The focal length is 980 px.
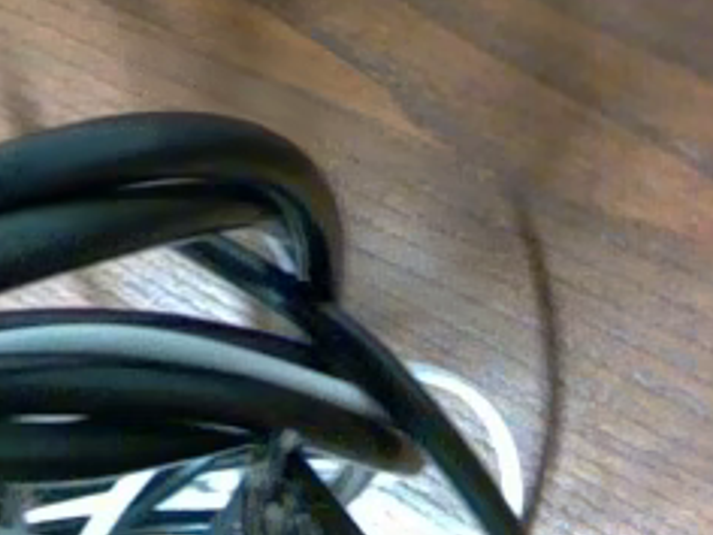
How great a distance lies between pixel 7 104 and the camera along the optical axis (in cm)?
23.8

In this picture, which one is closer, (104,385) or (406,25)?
(104,385)

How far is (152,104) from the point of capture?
229 millimetres

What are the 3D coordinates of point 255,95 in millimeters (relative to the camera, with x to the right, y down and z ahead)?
(-23, -39, 223)

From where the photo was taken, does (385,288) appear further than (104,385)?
Yes

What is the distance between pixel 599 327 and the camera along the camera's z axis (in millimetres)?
208

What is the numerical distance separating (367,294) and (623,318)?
4.9 cm

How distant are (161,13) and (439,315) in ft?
0.31

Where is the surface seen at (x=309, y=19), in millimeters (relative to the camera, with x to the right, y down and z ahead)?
(-11, -55, 220)

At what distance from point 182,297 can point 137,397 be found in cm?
12.2

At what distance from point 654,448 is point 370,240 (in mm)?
66

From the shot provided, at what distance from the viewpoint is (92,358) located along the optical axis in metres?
0.10

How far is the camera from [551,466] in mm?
210

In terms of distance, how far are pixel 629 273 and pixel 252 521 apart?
0.432 feet

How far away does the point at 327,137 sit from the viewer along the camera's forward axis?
0.22 m

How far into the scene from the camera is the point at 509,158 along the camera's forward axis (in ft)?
0.69

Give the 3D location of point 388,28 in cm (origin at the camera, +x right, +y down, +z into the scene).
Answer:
(0.6, -5.2, 21.7)

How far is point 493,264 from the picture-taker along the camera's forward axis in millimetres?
212

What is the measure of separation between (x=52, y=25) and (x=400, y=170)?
0.312 feet

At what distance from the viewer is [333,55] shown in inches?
8.62
